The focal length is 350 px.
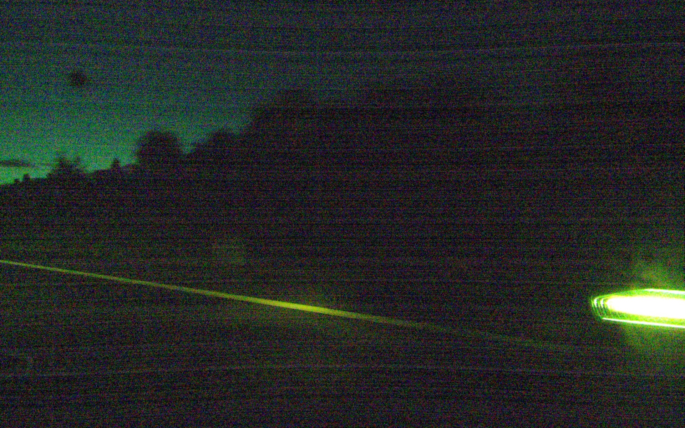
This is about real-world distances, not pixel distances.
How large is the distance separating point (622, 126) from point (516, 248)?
310 inches

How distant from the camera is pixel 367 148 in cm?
1934

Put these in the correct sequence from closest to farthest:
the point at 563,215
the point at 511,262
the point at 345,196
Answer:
the point at 511,262 → the point at 563,215 → the point at 345,196

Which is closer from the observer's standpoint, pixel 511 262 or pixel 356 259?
pixel 511 262

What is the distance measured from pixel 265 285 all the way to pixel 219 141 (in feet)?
72.4

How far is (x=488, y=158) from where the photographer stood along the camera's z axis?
17.8m

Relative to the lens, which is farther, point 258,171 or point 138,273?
point 258,171

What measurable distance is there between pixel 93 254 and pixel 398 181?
51.3 feet

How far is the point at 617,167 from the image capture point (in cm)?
1326

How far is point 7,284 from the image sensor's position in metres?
8.75

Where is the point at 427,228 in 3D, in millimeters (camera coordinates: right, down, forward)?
(3343, 294, 13853)

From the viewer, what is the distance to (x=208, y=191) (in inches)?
1148

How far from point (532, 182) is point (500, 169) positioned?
3601mm

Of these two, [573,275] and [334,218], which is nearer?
[573,275]

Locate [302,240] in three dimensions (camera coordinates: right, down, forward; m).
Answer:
(-1.90, 0.90, 16.24)

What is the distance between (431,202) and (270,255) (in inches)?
304

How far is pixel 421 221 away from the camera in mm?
14796

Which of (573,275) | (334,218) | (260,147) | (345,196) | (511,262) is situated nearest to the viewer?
(573,275)

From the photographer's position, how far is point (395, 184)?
1952 centimetres

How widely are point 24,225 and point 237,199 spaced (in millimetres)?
25714

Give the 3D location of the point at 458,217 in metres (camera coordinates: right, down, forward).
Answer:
(4.63, -0.11, 13.97)

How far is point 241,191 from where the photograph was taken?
25.3 m

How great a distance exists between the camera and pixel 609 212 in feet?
39.7
